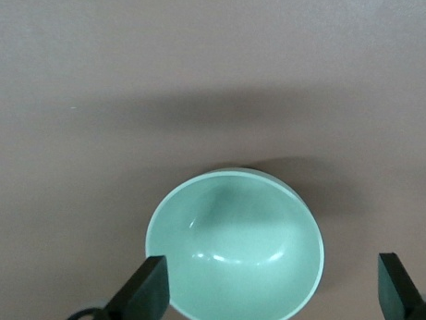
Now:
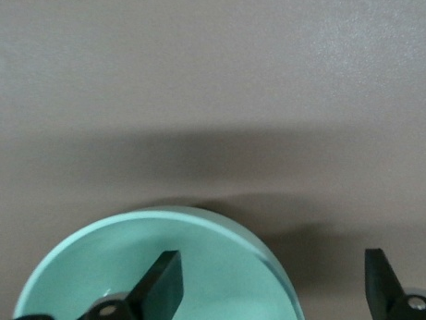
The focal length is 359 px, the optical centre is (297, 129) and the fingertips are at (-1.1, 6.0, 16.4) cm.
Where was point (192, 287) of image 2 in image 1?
[245, 216]
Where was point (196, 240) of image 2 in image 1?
[248, 187]
